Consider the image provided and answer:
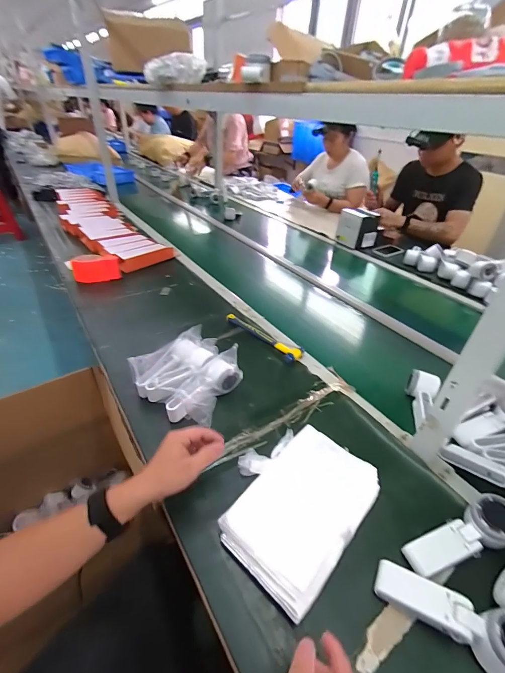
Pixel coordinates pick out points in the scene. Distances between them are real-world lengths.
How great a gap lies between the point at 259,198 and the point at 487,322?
72.92 inches

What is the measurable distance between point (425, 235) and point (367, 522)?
1381mm

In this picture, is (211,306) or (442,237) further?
(442,237)

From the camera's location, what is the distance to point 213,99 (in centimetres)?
77.5

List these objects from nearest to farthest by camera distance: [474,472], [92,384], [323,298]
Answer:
[474,472] → [92,384] → [323,298]

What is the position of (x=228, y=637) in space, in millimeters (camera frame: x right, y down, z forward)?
(-29, 368, 384)

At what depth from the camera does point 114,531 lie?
0.41 meters

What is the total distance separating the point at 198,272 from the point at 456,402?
94.1 centimetres

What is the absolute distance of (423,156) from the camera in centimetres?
140.5

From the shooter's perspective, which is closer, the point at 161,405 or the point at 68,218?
the point at 161,405

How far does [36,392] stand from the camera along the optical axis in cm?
80.4

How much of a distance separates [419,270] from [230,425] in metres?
1.04

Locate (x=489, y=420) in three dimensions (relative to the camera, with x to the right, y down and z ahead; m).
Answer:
(0.460, 0.163, 0.610)

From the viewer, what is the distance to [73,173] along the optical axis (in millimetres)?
2088

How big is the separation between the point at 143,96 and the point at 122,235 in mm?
479

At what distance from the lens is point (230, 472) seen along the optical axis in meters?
0.52

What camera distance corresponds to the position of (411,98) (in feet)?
1.36

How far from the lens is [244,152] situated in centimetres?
241.4

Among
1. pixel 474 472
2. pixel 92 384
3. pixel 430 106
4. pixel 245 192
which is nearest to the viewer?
pixel 430 106

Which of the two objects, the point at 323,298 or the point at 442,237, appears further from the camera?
the point at 323,298

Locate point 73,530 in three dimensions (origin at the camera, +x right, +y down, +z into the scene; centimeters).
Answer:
(-21.8, 23.6, 38.1)

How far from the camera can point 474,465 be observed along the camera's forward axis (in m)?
0.52

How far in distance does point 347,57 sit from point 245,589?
2.900ft
